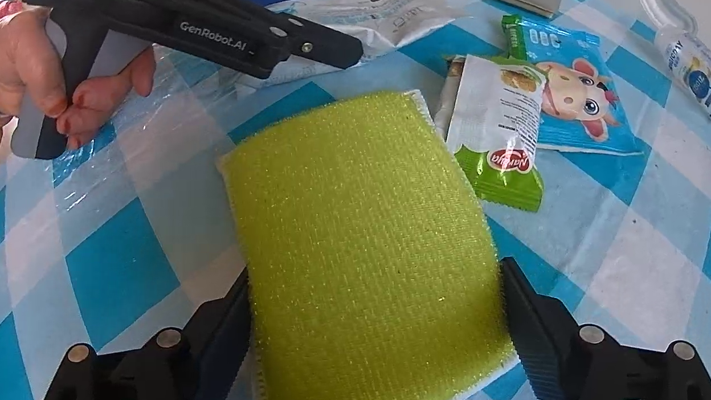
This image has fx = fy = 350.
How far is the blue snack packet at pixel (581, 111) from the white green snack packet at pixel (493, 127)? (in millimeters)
65 millimetres
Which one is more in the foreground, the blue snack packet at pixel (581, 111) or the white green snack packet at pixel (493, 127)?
The white green snack packet
